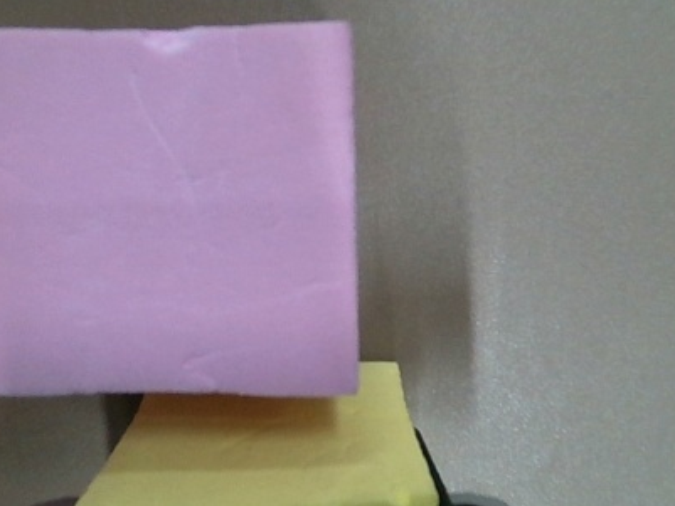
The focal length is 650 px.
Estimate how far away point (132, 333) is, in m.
0.10
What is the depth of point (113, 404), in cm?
16.9
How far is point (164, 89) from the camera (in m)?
0.10
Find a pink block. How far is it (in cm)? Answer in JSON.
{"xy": [164, 204], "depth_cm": 10.3}
